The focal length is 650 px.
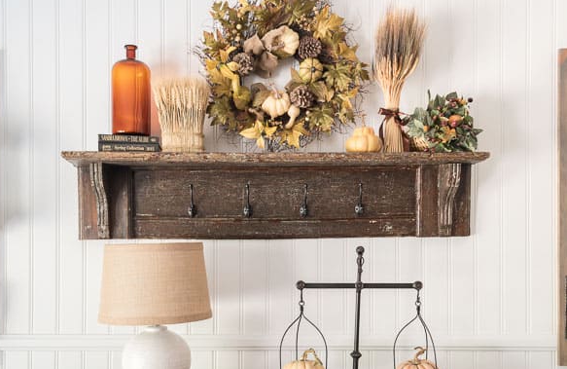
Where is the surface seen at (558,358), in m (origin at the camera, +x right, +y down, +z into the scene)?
(1.04, 0.66, 2.46)

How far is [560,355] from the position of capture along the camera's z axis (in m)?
2.46

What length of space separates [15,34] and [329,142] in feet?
4.17

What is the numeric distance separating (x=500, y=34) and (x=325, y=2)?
690mm

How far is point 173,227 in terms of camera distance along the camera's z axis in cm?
243

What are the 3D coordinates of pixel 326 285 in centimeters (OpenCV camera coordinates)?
(15, 35, 225)

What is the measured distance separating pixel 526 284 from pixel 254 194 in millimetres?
1099

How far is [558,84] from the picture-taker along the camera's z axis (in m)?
2.49

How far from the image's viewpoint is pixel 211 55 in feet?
7.87

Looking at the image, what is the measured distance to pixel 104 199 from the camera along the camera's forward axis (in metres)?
2.35

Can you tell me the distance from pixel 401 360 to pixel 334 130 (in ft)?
2.98

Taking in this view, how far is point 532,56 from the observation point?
251 centimetres

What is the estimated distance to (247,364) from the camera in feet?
8.06

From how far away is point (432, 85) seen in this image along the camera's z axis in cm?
250

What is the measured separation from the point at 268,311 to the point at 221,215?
0.41m

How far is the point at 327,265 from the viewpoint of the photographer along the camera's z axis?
2.47 meters

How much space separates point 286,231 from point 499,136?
0.90 m

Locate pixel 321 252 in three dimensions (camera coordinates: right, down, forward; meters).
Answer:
(0.14, 0.26, 2.47)
